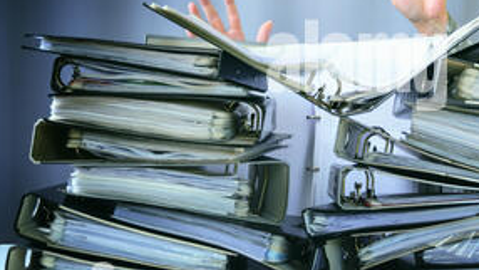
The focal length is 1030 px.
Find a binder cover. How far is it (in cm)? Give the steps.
Position in the image: (61, 153)
Edges: (30, 146), (278, 146)
Size in the image = 278 - 30 = 248 px
True size ≈ 28.9 cm
Depth = focal length · true size / size in the image = 1030 · 28.9 / 248 = 120.0 cm
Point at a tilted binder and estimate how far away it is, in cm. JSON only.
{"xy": [342, 61], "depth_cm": 122.4}
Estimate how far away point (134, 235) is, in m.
1.19
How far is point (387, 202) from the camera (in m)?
1.20
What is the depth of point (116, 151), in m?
1.20
